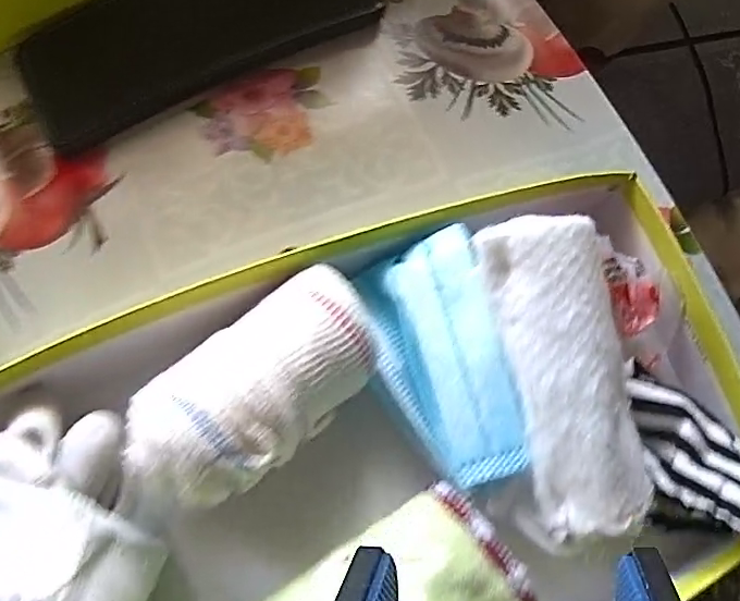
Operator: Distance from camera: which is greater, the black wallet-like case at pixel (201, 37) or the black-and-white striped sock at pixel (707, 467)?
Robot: black wallet-like case
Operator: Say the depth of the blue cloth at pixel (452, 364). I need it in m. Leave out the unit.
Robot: 0.205
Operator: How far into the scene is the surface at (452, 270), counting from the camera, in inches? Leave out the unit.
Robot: 8.4
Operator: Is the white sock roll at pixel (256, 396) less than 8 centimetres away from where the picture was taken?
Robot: no
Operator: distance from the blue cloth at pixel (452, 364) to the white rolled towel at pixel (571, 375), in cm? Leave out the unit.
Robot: 3.8
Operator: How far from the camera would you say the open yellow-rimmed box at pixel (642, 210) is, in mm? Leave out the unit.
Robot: 248
